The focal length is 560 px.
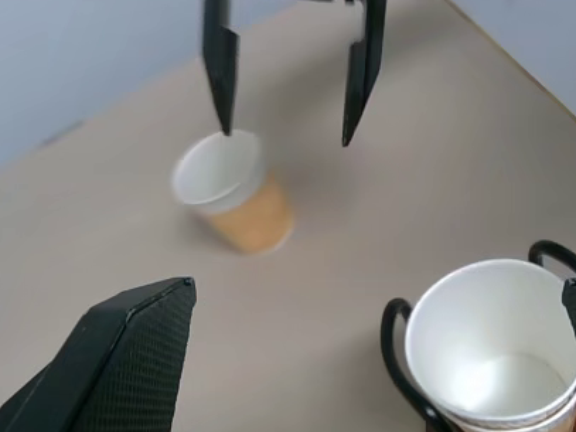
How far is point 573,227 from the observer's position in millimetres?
354

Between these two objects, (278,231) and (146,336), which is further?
(278,231)

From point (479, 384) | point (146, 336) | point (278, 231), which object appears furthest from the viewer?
point (278, 231)

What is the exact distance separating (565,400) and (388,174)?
0.257 meters

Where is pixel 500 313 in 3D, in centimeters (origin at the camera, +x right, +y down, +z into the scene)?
(10.7, 4.9, 27.3)

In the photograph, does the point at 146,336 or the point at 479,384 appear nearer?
the point at 146,336

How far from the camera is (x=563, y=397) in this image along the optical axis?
211mm

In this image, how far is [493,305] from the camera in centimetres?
26.9

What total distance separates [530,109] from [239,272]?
25.9cm

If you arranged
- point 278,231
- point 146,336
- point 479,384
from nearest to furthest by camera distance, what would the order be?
1. point 146,336
2. point 479,384
3. point 278,231

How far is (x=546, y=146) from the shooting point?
1.305 ft

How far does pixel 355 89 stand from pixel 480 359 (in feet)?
0.522

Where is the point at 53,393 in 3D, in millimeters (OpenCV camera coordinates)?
(-27, 20, 64)

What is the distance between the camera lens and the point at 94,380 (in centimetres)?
6.5

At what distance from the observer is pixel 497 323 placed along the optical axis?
279 mm

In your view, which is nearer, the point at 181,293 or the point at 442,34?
the point at 181,293

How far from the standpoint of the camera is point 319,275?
41.4cm

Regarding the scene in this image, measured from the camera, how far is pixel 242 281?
444mm

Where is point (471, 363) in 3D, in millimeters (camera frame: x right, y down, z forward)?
(100, 80, 294)

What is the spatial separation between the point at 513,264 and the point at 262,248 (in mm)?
238

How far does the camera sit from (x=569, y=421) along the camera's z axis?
0.238m

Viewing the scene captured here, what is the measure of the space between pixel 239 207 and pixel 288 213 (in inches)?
2.21

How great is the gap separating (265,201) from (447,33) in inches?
9.71
